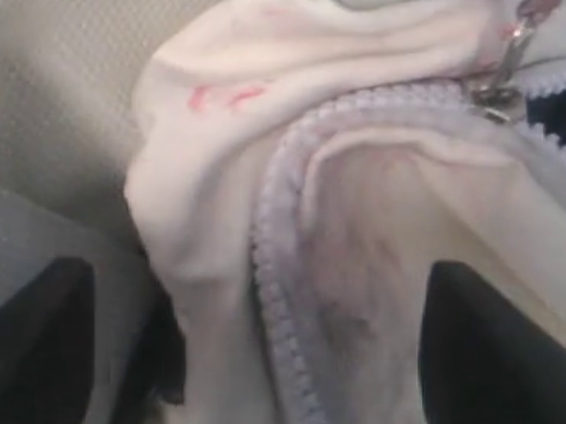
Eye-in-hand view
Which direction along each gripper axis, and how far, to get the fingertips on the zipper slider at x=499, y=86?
Right: 4.2 cm / up: 2.8 cm / forward: 2.5 cm.
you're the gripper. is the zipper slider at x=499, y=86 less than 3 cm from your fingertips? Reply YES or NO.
NO.
